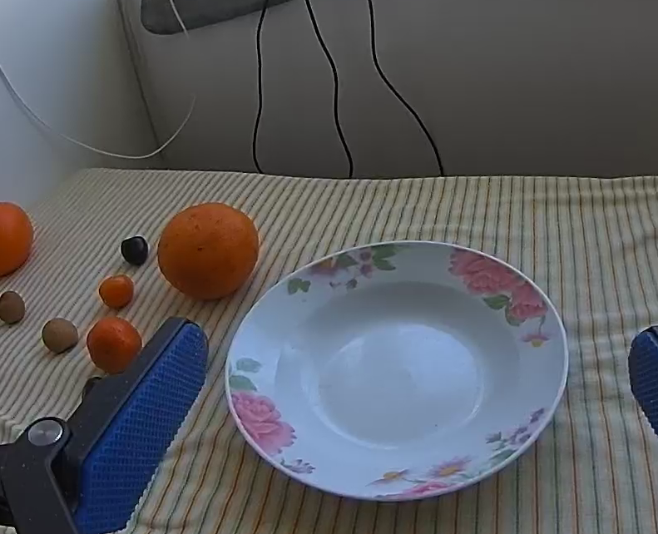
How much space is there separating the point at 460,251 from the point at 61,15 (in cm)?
54.6

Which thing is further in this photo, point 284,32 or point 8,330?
point 284,32

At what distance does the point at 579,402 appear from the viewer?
0.797 feet

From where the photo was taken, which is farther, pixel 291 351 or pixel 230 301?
pixel 230 301

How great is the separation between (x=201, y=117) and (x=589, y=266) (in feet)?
1.694

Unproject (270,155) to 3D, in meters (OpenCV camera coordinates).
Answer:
(-0.076, -0.139, 0.643)

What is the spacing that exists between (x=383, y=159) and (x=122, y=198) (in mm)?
310

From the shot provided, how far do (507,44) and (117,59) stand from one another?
0.508m

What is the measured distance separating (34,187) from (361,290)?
0.438 m

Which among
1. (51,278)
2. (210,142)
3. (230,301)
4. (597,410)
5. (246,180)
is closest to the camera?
(597,410)

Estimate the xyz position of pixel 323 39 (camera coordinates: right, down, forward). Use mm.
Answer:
(-12, -248, 526)

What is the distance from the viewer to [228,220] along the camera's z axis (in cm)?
34.6

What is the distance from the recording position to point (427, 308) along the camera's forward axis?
0.308m

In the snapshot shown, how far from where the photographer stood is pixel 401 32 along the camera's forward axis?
50.0 cm

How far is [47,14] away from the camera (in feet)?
1.619

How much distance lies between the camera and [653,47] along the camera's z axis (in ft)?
1.381

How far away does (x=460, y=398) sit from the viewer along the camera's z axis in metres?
0.259

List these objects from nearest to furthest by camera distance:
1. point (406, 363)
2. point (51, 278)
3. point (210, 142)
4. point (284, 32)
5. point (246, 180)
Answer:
point (406, 363) → point (51, 278) → point (246, 180) → point (284, 32) → point (210, 142)

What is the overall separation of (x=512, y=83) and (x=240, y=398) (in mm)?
434

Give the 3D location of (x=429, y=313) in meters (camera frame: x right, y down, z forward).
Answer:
(0.060, 0.029, 0.306)

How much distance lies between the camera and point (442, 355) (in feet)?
0.935

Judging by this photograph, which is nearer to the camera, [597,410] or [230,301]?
[597,410]

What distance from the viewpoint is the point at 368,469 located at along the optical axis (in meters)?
0.223
